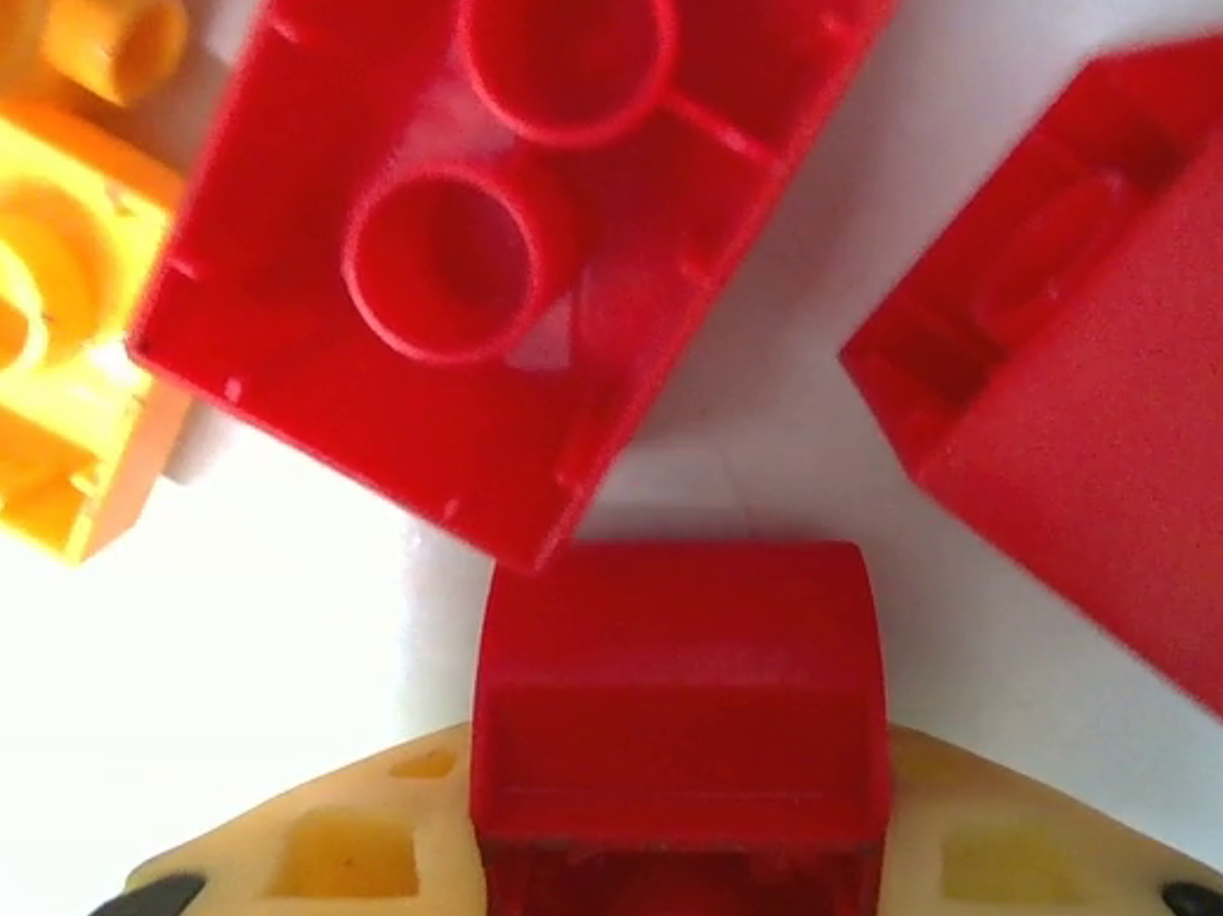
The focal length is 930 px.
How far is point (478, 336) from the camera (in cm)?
6.3
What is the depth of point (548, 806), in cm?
6.6
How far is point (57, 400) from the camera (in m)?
0.079
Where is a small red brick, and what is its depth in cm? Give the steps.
Position in the image: (676, 690)
Endpoints: (471, 775), (891, 775)
Span in pixels = 891 - 471 = 420 px
True span: about 3.1 cm
Depth = focal length * true span / span in pixels = 930 * 3.1 / 420 = 6.9 cm
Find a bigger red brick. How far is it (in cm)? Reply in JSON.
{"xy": [506, 187], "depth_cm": 5.7}
